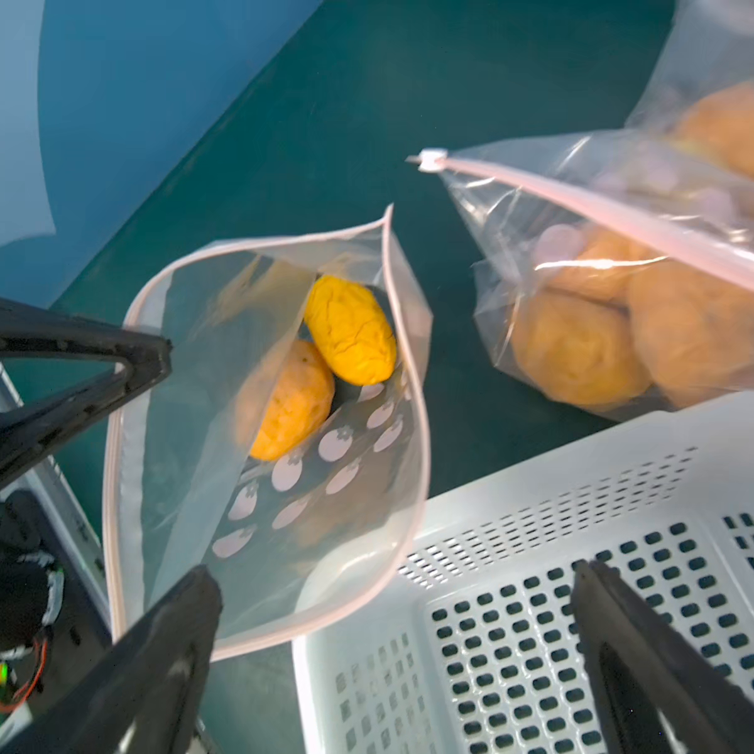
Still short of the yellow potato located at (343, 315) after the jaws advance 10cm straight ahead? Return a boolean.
True

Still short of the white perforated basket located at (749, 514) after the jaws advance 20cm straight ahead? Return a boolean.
False

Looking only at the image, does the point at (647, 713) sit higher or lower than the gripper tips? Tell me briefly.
In the image, the point at (647, 713) appears lower than the gripper tips.

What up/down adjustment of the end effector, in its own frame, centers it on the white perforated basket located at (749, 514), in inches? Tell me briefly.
Shift 3.6in down.

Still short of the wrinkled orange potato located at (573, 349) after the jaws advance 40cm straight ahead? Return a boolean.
False

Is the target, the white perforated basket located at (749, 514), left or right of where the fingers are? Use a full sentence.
The side of the gripper that the white perforated basket located at (749, 514) is on is the right.

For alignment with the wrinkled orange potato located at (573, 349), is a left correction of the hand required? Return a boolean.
False

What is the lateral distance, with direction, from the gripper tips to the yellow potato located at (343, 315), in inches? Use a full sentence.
The lateral offset of the yellow potato located at (343, 315) from the gripper fingertips is 1.2in left.

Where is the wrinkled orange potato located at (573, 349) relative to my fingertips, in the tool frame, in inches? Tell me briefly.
It's 4.4in right, 0.9in down and 6.7in forward.

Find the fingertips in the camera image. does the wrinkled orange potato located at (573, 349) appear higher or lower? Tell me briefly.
In the camera image, the wrinkled orange potato located at (573, 349) appears higher than the fingertips.

